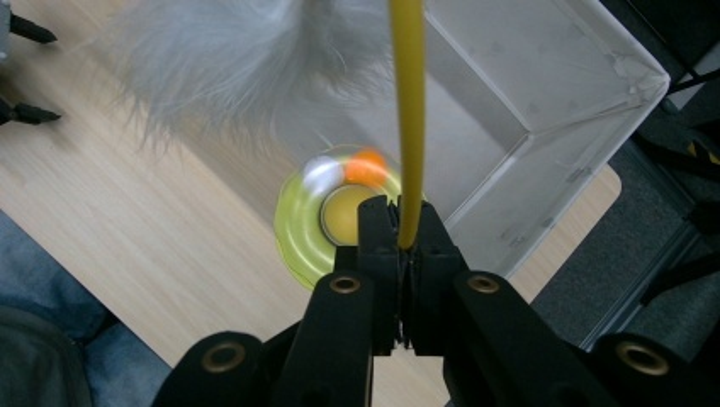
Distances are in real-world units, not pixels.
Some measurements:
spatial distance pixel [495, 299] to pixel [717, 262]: 57.4 inches
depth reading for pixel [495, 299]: 2.7 inches
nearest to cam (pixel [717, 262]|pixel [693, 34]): Pixel [717, 262]
